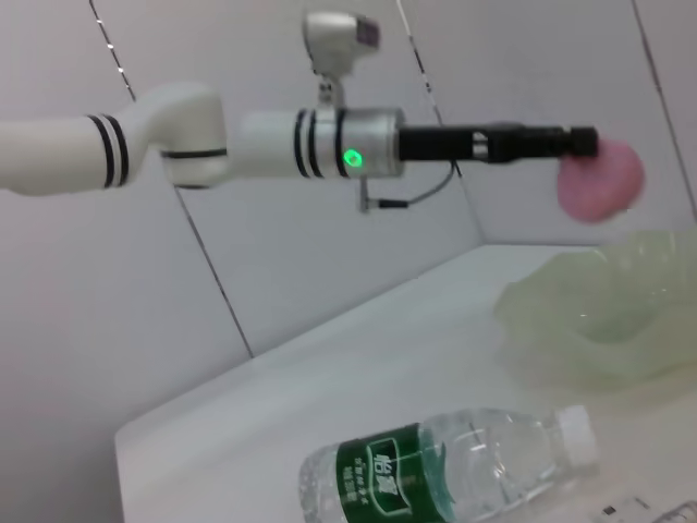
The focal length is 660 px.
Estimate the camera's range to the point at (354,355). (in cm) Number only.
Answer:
78.8
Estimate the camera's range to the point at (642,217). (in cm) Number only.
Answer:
72.9
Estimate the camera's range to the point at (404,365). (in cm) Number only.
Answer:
69.3
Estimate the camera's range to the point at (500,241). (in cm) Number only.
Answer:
102.4
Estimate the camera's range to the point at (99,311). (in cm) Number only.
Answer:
89.6
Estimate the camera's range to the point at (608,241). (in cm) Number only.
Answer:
79.9
